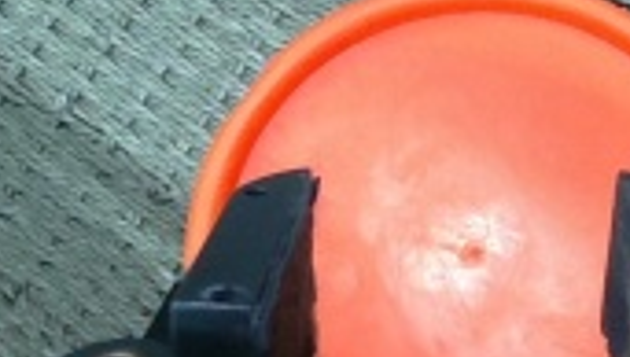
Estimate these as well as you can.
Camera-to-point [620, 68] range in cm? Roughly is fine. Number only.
20
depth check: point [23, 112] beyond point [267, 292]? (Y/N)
Y
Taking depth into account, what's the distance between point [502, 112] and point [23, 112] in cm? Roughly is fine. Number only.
17
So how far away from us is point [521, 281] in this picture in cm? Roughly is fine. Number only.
20
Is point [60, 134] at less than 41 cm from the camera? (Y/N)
Y
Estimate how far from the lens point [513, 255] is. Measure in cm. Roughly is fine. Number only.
20
